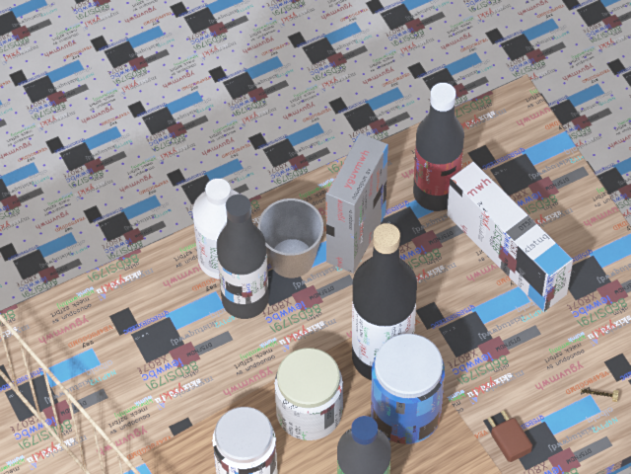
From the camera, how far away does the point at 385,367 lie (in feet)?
8.80

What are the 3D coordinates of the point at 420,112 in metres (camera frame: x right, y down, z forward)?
(0.185, -0.220, 4.040)

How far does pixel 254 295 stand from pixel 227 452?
0.26 m

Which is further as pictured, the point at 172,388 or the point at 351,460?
the point at 172,388

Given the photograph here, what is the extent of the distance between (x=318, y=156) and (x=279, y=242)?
3.552 feet

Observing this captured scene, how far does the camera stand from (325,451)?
278.3 cm

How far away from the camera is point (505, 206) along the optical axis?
2847 millimetres

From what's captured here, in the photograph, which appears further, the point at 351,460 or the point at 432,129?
the point at 432,129

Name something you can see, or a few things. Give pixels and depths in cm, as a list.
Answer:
- box (356, 202): 276.4 cm
- plug (511, 438): 276.9 cm

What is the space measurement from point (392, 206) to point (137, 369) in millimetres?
397

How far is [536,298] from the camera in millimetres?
2870

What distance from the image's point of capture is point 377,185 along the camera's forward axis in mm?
2834

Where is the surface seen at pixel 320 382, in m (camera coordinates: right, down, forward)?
(0.006, 0.173, 2.716)

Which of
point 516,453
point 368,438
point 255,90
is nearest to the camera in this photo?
point 368,438

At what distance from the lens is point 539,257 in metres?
2.81

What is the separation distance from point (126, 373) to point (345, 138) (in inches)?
49.44

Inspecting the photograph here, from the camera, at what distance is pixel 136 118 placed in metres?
4.04

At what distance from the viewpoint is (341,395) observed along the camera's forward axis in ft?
9.02
